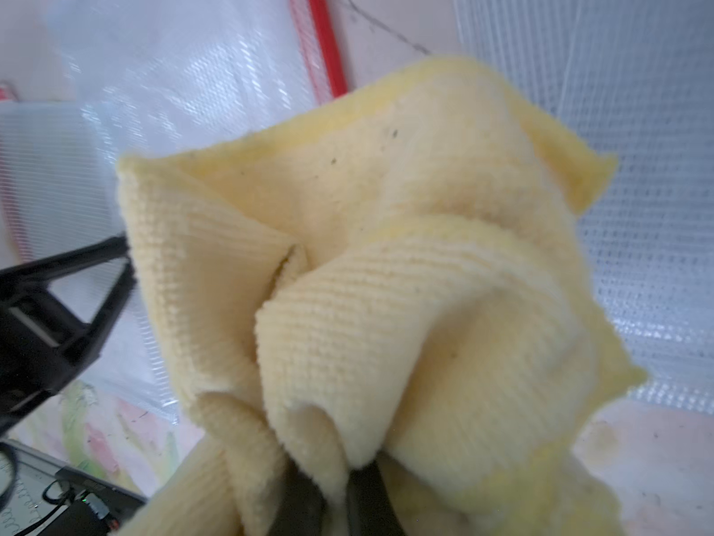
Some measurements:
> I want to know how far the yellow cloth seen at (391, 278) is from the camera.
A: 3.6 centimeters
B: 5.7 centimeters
B
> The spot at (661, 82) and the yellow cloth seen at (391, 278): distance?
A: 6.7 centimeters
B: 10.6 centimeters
B
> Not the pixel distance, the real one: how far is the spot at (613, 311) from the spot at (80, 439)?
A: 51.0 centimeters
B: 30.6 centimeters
A
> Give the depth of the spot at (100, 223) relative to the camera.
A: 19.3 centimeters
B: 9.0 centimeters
A
